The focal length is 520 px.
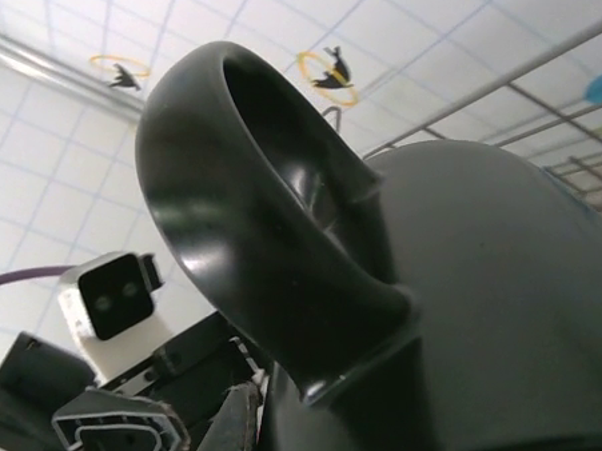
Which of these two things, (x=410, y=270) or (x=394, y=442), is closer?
(x=394, y=442)

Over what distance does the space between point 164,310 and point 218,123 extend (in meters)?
0.85

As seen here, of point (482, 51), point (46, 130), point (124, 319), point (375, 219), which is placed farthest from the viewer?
point (46, 130)

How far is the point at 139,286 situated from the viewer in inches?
11.95

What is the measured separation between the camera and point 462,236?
0.08 meters

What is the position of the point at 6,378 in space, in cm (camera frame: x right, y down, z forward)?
(-18.3, 9.5, 31.1)

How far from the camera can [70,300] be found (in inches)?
11.26

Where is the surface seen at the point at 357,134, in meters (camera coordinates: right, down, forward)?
(0.078, -0.130, 0.748)

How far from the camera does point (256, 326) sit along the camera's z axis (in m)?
0.06

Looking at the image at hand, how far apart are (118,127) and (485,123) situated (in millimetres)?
586

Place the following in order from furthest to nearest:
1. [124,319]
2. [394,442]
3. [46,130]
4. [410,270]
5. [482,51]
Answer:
1. [46,130]
2. [482,51]
3. [124,319]
4. [410,270]
5. [394,442]

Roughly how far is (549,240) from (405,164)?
45 mm

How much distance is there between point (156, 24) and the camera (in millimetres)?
639

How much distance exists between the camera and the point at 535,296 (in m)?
0.06

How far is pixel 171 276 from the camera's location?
879 millimetres

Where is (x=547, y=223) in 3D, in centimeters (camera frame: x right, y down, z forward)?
(3.6, 0.0, 7.9)

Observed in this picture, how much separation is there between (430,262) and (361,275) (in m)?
0.02

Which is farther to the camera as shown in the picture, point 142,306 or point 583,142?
point 583,142

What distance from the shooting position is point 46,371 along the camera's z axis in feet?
1.06

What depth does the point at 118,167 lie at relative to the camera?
865 millimetres

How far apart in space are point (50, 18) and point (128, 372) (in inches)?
23.81

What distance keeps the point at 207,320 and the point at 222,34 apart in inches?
16.43

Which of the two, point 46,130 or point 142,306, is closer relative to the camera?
point 142,306
